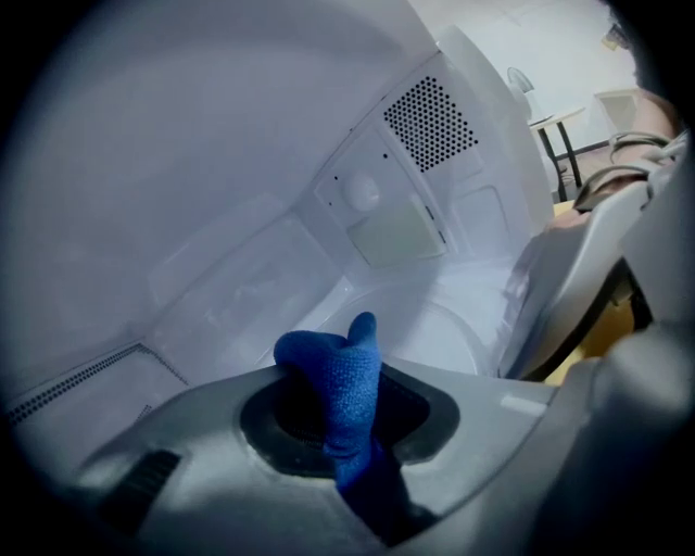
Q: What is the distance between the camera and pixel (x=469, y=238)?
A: 4.9in.
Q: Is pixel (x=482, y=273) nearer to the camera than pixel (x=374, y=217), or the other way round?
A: Pixel (x=482, y=273).
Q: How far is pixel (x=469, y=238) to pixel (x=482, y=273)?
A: 1.5in.
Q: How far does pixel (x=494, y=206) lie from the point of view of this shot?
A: 3.7in.
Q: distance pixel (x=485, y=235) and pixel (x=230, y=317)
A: 12.0in.
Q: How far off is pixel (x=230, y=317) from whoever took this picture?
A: 7.7in.
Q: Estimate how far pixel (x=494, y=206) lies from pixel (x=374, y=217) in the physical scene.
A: 4.5in.
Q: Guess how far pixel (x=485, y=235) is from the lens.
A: 4.4in.
